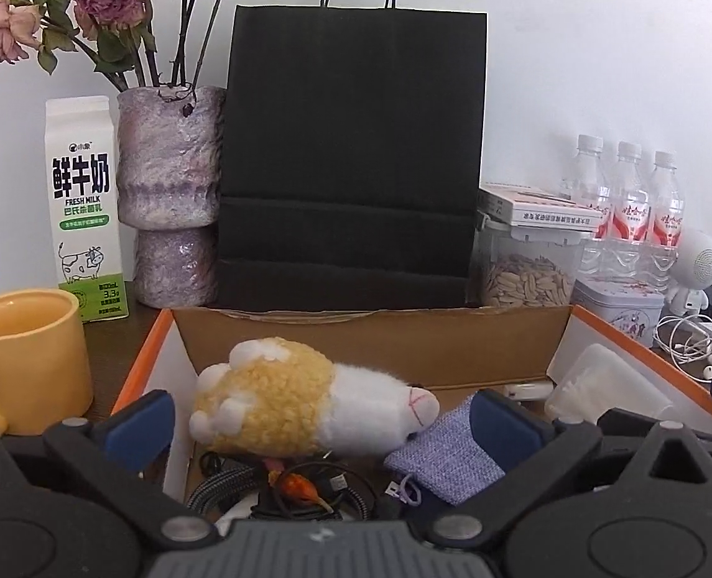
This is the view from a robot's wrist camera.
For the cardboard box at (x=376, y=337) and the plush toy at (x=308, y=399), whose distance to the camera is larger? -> The cardboard box is further.
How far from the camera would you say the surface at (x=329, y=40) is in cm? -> I'd estimate 40.4 cm.
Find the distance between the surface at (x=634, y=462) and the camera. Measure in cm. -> It's 7.3 cm away.
